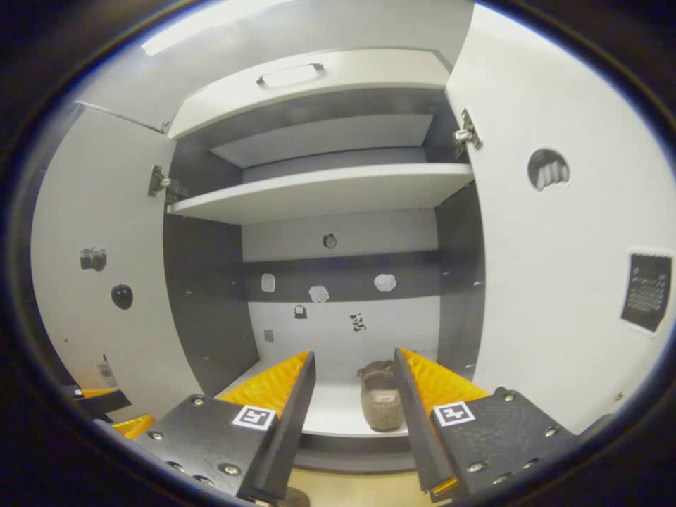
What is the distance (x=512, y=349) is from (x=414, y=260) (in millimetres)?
351

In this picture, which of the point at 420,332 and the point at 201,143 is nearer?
the point at 201,143

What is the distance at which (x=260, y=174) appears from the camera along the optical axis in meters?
0.544

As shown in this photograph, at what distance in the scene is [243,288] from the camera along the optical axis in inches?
21.75

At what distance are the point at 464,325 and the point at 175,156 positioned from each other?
0.629 metres

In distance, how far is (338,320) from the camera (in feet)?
1.696

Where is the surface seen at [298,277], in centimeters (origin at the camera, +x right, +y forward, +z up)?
(-9.4, 53.4, -6.4)

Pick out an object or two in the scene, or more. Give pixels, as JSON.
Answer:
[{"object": "handle", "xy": [291, 74]}]

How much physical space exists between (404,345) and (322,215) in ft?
1.324

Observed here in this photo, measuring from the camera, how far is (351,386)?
0.425 metres

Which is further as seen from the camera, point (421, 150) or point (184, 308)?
point (421, 150)

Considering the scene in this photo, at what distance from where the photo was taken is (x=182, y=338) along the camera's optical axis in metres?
0.308

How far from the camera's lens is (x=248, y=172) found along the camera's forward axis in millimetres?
548

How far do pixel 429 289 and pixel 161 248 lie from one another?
551mm

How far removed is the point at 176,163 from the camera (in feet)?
1.031

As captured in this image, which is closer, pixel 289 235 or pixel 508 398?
pixel 508 398

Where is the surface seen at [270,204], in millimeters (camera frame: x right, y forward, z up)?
(-117, 372, 96)

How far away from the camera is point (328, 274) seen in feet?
1.712
